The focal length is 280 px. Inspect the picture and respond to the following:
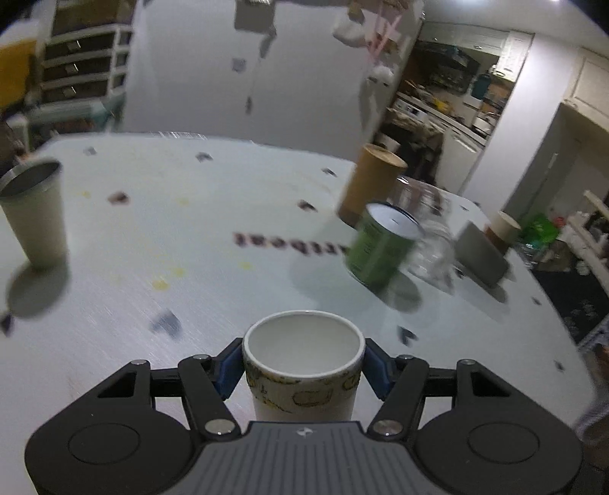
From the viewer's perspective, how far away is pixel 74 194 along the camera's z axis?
31.0 cm

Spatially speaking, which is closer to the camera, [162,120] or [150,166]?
[150,166]

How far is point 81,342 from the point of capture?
0.617 feet

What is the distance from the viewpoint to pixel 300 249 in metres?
0.358

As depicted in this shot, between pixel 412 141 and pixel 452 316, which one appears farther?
pixel 412 141

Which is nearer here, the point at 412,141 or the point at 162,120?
the point at 162,120

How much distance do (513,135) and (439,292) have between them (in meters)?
1.839

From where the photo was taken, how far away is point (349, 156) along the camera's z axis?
1.234 meters

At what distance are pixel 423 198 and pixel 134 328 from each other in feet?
1.506

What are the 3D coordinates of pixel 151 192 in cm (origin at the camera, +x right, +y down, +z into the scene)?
(-22.3, -12.5, 35.9)

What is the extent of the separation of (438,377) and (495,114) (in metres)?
2.596

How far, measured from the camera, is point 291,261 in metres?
0.335

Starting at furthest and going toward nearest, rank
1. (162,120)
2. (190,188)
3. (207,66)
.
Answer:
(162,120) → (207,66) → (190,188)

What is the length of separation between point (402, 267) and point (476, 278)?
0.571 feet

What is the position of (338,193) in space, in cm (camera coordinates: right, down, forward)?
(6.4, -15.5, 49.8)

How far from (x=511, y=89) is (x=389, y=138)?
142.0 cm

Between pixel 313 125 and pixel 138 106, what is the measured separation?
2.502ft

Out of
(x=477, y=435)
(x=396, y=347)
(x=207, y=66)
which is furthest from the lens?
(x=207, y=66)

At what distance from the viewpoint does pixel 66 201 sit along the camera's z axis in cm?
29.5

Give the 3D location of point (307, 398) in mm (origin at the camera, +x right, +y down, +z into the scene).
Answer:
(2, 50, 111)

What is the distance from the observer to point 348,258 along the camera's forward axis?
35.2 cm

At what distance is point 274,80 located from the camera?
93.3 centimetres

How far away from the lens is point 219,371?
106 millimetres
